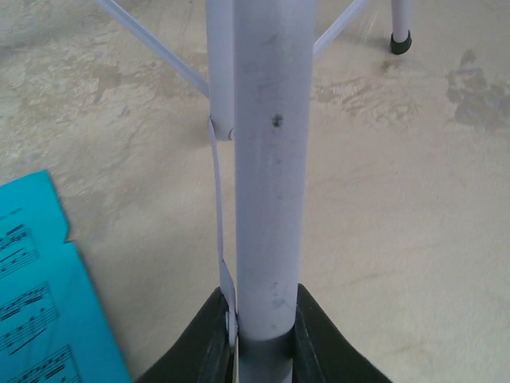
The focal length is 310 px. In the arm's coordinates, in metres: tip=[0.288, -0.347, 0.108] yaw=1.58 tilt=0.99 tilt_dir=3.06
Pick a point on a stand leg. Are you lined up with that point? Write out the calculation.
Stand leg: pixel (273, 31)
Where the gripper would land if it went straight down: (260, 302)
Offset right in the image ~ -0.006 m (measured in the arm's xy plane; from this camera angle, the point appears right of the landing spot)
Offset up in the image ~ 0.030 m
Image right, in the arm's axes = (cos(yaw), sin(yaw)) = (cos(1.58), sin(1.58)) = (-0.009, 1.000)
Image up, in the arm's axes = (-sin(yaw), cos(yaw)) = (-1.000, -0.009)
Move = offset right * image right + offset up * image up = -0.006 * (-0.009, 1.000) + 0.030 * (-1.000, -0.009) = (-0.030, -0.006) m
New position = tip + move = (0.288, -0.347) + (-0.030, -0.006) = (0.258, -0.353) m
Length of the move = sqrt((-0.030)**2 + (-0.006)**2) = 0.031 m
Lined up (within 0.02 m)? 0.031 >= 0.02, so no
